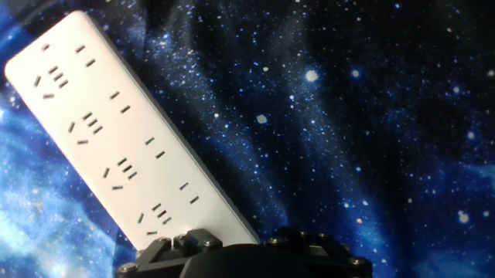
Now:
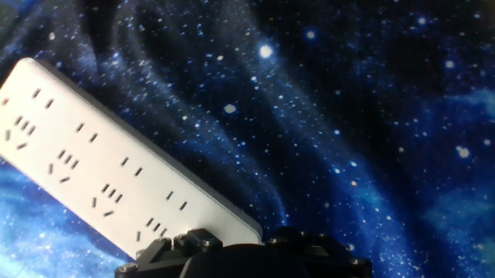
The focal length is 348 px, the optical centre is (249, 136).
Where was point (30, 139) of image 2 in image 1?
[59, 91]
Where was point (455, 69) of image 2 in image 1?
[475, 140]
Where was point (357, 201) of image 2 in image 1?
[357, 239]
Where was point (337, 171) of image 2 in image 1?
[346, 205]
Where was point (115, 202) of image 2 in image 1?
[128, 178]
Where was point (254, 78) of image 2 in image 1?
[292, 97]
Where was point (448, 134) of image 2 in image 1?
[454, 198]
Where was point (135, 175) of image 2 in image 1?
[156, 157]
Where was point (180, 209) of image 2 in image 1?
[190, 202]
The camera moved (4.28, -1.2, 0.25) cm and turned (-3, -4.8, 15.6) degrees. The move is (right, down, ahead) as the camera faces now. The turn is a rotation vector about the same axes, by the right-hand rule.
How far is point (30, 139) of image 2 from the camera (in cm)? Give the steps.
Same point in image 1: (59, 91)
Lens distortion: small
Without the rotation = (59, 91) rotated by (3, 4.8, -15.6) degrees = (87, 122)
Parallax in x = 87 - 30 = 57 px
Pixels from centre = 87 - 249 = -162 px
Depth = (focal length * move right - pixels from centre * move ahead) / parallax = (348 * 4.28 - (-162) * 0.25) / 57 = (1489.44 - (-40.5)) / 57 = 1529.94 / 57 = 26.8 cm
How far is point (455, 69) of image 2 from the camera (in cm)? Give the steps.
Same point in image 1: (475, 140)
Lens distortion: small
Without the rotation = (475, 140) rotated by (3, 4.8, -15.6) degrees = (510, 53)
Parallax in x = 510 - 455 = 55 px
Pixels from centre = 510 - 249 = 261 px
Depth = (focal length * move right - pixels from centre * move ahead) / parallax = (348 * 4.28 - 261 * 0.25) / 55 = (1489.44 - 65.25) / 55 = 1424.19 / 55 = 25.9 cm
